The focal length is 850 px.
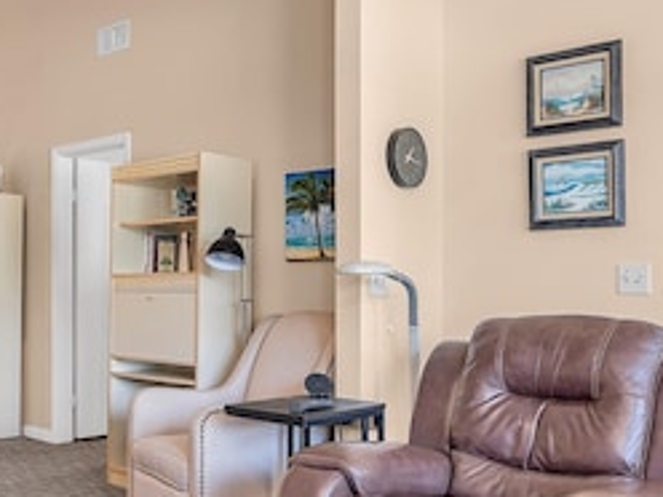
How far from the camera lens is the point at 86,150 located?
583cm

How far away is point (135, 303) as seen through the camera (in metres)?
4.63

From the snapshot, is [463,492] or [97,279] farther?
[97,279]

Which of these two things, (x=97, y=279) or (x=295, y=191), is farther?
(x=97, y=279)

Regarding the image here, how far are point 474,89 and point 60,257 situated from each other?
3.45 meters

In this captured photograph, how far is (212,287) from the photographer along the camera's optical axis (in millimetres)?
4396

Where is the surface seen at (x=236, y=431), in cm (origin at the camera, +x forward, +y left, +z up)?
(342, 40, -76)

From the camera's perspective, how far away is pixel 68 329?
6.03 metres

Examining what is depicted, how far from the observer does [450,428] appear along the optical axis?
9.39 ft

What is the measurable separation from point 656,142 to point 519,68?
26.4 inches

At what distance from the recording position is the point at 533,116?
3.69 m

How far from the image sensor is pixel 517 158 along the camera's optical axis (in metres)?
3.75

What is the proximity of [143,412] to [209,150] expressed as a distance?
68.7 inches

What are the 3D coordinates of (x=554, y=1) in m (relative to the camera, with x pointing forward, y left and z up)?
(3.70, -0.88, 0.99)

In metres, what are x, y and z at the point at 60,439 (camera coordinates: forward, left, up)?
(5.90, 1.98, -1.39)

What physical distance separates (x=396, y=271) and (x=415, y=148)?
603mm

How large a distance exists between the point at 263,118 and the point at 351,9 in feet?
3.88

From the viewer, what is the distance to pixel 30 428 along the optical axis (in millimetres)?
6136

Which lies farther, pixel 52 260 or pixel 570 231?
pixel 52 260

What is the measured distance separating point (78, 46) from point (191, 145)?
142 cm

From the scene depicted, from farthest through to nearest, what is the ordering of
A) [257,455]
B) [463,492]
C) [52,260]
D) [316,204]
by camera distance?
[52,260] → [316,204] → [257,455] → [463,492]

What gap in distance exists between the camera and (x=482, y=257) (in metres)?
3.79

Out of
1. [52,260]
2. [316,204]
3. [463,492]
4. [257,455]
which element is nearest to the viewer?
[463,492]
